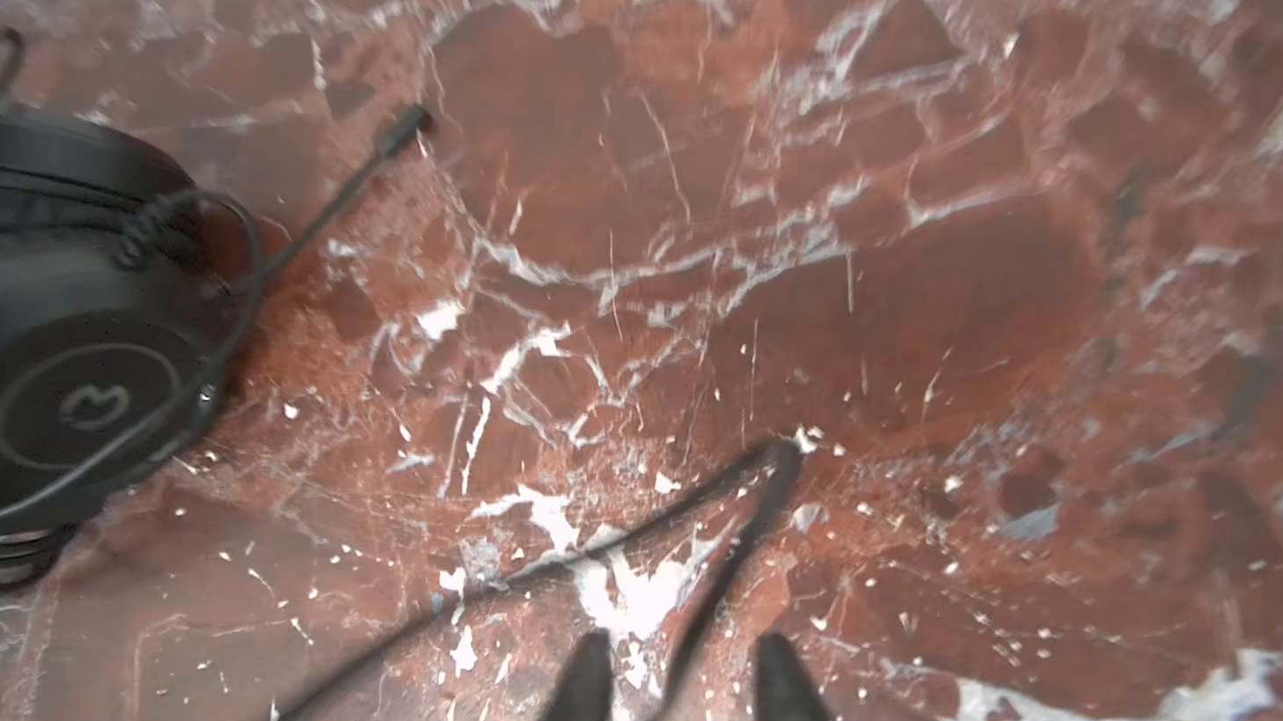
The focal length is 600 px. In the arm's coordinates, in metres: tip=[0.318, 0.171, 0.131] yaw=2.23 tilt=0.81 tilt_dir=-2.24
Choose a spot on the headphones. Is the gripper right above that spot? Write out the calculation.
Headphones: at (48, 319)
Spot straight below the gripper: (756, 585)
Error right in the image ≈ -0.219 m
Error up in the image ≈ 0.081 m
Image right, in the arm's axes = (cos(yaw), sin(yaw)) = (cos(2.23), sin(2.23)) = (-0.612, 0.790)
Image up, in the arm's axes = (-sin(yaw), cos(yaw)) = (-0.790, -0.612)
Move = error right × image right + error up × image up = -0.219 × (-0.612, 0.790) + 0.081 × (-0.790, -0.612) = (0.070, -0.223) m
Target = tip + move = (0.318, 0.171) + (0.070, -0.223) = (0.388, -0.052) m
Distance to move = √(0.070² + (-0.223)²) = 0.234 m
Lined up (within 0.02 m)? 0.234 ≥ 0.02, so no
